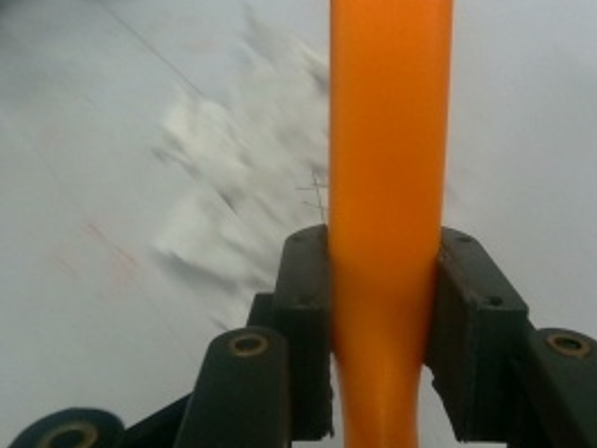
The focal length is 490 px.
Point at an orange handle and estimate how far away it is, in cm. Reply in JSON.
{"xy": [390, 1], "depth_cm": 8.1}
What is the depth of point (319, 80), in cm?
26.3
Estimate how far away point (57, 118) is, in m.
0.293
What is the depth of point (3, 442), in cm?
21.3
